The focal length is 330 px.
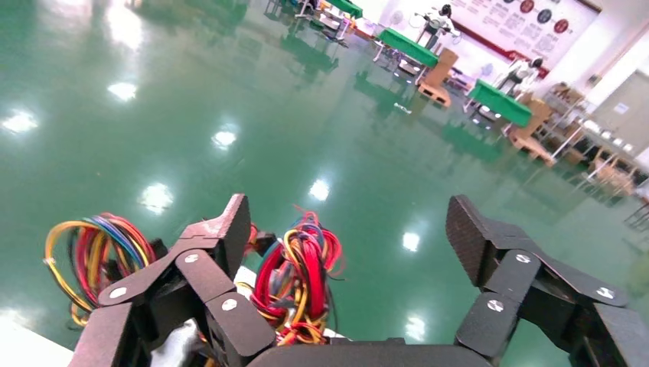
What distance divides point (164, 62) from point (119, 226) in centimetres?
281.4

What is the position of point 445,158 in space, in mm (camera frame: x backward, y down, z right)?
(-3782, -323, 1342)

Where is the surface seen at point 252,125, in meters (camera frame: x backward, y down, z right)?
(-2.549, -0.475, -0.563)

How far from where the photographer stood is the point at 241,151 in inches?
88.39

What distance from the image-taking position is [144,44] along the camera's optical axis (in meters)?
2.698

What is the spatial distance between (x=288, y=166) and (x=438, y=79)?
14.623 ft

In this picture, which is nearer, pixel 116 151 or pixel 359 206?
pixel 116 151

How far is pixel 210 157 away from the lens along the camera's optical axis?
205.2 centimetres

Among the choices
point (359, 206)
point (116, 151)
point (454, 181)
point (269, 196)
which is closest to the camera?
point (116, 151)

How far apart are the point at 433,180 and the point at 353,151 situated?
2.881 ft

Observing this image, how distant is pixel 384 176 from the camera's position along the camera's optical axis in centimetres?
290.5

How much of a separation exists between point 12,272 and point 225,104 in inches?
69.09

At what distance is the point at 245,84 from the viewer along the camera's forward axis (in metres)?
2.983

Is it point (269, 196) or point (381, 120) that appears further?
point (381, 120)

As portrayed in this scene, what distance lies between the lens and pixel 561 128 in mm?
6360

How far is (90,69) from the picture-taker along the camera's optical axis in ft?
7.064

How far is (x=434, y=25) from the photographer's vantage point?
19.714ft

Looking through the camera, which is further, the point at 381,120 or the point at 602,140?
the point at 602,140

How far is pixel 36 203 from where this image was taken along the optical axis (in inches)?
52.85

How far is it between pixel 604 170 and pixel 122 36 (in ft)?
25.358

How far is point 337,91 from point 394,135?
0.857 meters

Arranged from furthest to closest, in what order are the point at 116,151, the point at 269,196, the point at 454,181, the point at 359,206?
1. the point at 454,181
2. the point at 359,206
3. the point at 269,196
4. the point at 116,151

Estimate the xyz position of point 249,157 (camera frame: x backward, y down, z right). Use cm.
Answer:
(-223.1, -19.5, -51.3)
